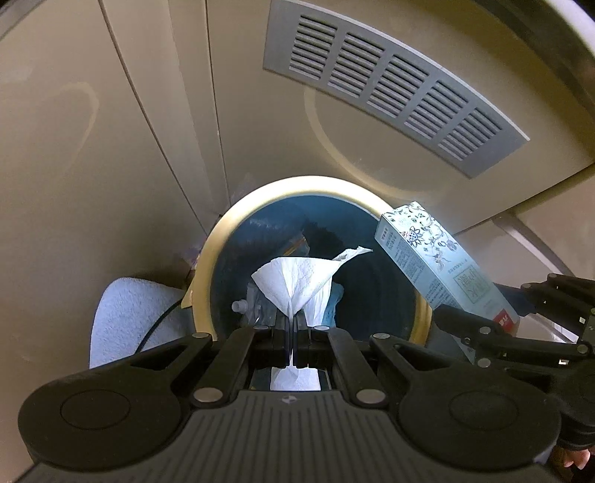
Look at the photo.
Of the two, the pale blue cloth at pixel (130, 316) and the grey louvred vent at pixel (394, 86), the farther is the pale blue cloth.
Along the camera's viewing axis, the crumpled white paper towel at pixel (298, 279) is 14 centimeters out.
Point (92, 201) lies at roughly 23 centimeters from the camera.
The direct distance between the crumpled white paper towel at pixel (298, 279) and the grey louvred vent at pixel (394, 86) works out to 17 centimeters.
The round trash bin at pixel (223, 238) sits 29 centimeters from the camera.
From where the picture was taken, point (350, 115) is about 24 centimeters away.
